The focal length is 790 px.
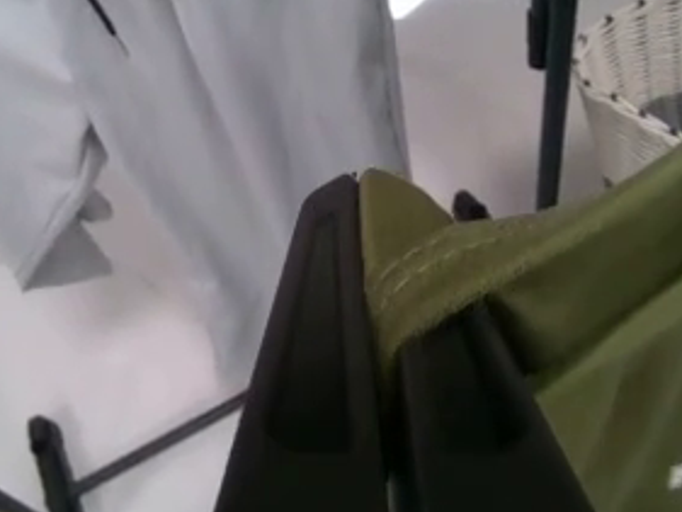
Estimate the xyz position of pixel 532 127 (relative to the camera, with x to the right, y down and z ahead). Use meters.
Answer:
(0.300, -0.205, 1.274)

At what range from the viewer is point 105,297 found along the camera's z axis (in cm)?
119.1

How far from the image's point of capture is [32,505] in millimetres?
1026

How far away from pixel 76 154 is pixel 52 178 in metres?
0.051

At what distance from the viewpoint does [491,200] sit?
1.211 metres

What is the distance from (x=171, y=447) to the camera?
1.048 metres

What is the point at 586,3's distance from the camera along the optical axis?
1.421 meters

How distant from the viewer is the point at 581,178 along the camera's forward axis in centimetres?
119.7

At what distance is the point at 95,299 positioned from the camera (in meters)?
1.190

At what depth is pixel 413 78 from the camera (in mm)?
1357

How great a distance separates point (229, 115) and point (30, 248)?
0.341 m

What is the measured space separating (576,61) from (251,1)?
18.71 inches

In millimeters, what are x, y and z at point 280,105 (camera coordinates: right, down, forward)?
(-38, -91, 473)

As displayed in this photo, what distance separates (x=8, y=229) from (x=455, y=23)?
95.3 cm

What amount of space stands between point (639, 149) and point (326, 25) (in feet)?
1.454

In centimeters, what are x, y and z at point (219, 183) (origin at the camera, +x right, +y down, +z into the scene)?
(-9.3, -5.5, 58.9)

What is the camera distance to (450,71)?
1.358 m

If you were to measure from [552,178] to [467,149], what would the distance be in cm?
38.7
